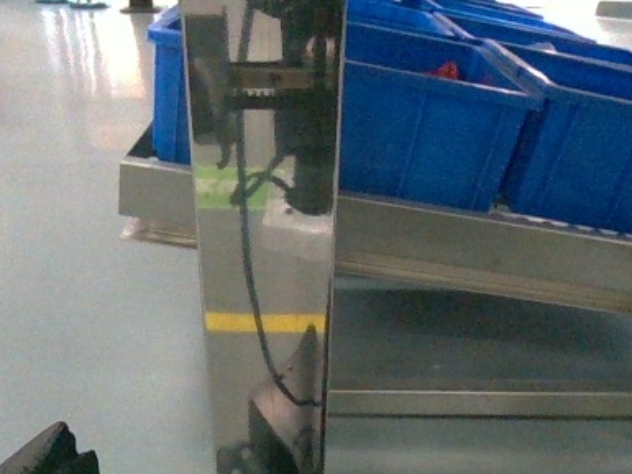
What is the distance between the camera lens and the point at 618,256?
868mm

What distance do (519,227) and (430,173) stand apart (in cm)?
13.2

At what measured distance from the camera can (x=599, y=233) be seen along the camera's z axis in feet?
2.90

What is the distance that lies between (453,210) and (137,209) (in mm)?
398

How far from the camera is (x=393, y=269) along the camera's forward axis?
0.88 meters

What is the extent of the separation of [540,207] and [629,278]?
0.489 ft

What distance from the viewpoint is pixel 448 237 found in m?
0.85

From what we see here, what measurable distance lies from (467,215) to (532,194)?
0.12 metres

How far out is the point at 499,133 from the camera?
2.779ft

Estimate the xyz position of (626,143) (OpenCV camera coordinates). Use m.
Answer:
(0.394, -0.118, 0.863)

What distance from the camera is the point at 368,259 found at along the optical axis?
0.87 meters

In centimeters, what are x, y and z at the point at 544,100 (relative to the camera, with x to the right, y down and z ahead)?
(28.4, -16.9, 85.2)

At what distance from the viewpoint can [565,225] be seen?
2.927 ft

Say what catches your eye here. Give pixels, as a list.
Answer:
- steel posts (261, 305)

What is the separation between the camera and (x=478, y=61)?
1.08 metres
